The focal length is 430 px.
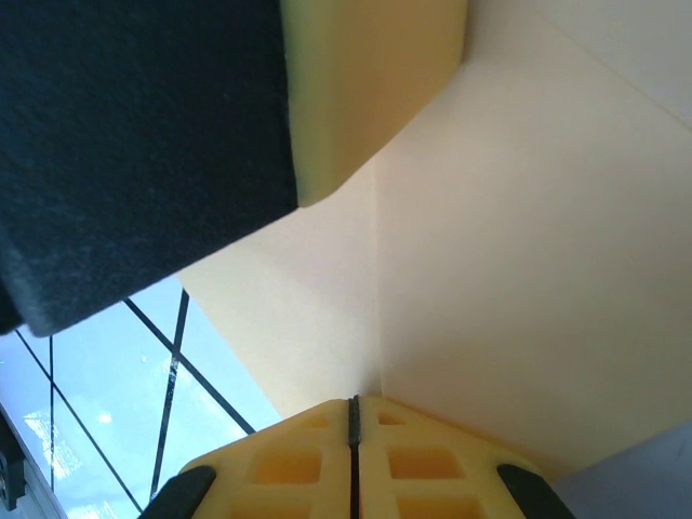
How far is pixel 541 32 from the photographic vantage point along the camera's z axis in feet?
0.199

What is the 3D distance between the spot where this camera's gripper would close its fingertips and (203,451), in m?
0.078

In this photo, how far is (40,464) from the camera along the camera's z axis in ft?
0.926

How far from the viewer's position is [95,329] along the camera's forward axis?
180 mm

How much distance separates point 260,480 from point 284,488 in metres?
0.010

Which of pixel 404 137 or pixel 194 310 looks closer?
pixel 404 137

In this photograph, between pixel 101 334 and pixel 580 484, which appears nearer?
pixel 580 484

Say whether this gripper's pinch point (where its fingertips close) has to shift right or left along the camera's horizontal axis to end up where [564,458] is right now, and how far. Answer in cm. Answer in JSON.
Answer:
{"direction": "right", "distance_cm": 3.5}

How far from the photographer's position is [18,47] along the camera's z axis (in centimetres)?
3.3

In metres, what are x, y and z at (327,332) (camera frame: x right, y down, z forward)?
(-0.004, 0.016, 0.098)

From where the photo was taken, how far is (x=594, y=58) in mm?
58

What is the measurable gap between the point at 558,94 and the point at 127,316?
15.6 centimetres

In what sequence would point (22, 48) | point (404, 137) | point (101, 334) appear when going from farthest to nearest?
point (101, 334), point (404, 137), point (22, 48)

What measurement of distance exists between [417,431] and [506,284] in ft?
0.097

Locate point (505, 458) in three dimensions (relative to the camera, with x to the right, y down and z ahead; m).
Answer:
(0.025, 0.030, 0.065)

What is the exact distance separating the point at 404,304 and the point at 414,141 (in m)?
0.031

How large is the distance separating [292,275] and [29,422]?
28.1 cm

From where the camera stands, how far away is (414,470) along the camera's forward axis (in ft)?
0.235

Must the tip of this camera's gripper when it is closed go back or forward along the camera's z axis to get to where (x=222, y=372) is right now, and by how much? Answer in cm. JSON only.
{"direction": "forward", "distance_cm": 3.5}

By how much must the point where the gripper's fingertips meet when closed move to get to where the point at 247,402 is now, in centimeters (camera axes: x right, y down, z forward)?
(-3.1, 0.6, 3.0)

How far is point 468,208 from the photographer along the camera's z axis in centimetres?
7.2

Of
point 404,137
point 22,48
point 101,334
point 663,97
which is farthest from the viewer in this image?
point 101,334

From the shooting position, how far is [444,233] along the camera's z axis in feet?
0.249

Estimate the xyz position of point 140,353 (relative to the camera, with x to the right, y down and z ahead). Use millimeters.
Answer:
(-77, 33, 159)

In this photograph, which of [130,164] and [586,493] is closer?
[130,164]

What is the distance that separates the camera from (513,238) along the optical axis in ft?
0.226

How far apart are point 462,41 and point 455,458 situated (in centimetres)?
6.5
